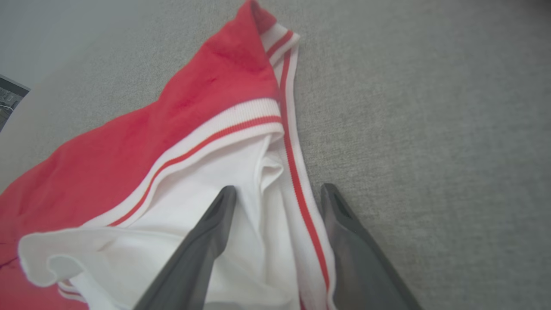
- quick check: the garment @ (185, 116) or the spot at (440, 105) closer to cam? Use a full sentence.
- From the camera's viewpoint, the closer of the garment @ (185, 116) and the spot at (440, 105) is the spot at (440, 105).
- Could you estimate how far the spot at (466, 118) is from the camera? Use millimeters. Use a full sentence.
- The spot at (466, 118) has a depth from the camera of 79 mm.
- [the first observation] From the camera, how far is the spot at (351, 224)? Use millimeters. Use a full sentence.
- The spot at (351, 224) lies at roughly 77 mm from the camera.
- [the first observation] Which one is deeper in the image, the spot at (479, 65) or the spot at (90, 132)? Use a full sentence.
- Between the spot at (90, 132) and the spot at (479, 65), the more distant from the lens is the spot at (90, 132).
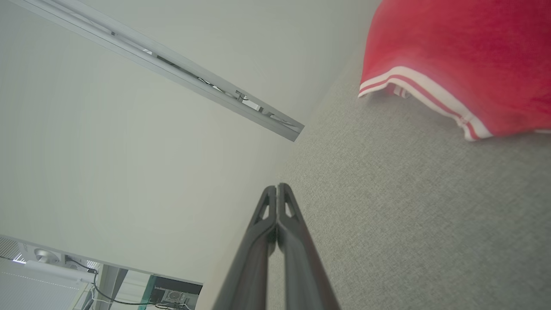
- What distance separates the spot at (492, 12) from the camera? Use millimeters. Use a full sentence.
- Looking through the camera, the spot at (492, 12) is about 135 mm away.
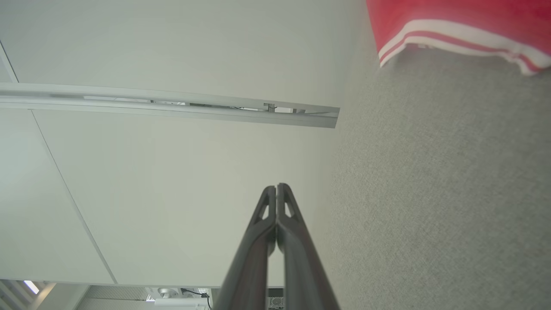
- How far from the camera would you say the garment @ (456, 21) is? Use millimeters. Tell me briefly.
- The garment @ (456, 21) lies at roughly 130 mm from the camera.
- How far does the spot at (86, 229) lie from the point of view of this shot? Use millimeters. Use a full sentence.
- The spot at (86, 229) has a depth from the camera of 912 mm.
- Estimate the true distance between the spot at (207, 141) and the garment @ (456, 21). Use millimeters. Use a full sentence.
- In the real scene, the spot at (207, 141) and the garment @ (456, 21) are separated by 697 mm, point to point.
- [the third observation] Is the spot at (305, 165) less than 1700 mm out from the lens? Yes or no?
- yes
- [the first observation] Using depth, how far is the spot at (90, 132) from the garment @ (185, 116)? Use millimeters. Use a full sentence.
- The estimated distance from the garment @ (185, 116) to the spot at (90, 132) is 109 mm.
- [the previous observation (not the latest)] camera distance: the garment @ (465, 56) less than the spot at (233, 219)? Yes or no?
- yes
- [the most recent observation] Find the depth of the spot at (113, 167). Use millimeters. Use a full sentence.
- The camera sees the spot at (113, 167) at a depth of 775 mm.
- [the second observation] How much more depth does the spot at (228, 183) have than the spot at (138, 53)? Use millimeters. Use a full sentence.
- Compared with the spot at (138, 53), the spot at (228, 183) is farther from the lens by 217 mm.
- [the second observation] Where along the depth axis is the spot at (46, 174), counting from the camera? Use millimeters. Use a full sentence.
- The estimated depth of the spot at (46, 174) from the camera is 730 mm.
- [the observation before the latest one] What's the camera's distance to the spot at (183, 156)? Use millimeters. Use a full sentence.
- The camera sees the spot at (183, 156) at a depth of 742 mm.
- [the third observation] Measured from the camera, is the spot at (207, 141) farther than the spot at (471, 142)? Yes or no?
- yes
